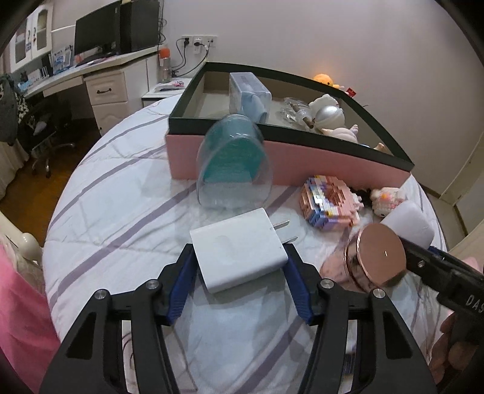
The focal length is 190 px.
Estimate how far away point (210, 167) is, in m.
0.111
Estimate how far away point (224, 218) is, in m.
0.139
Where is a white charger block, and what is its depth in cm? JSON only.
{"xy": [237, 249], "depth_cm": 10.2}
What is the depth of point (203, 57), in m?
0.986
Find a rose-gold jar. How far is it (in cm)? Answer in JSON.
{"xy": [372, 257], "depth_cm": 7.9}
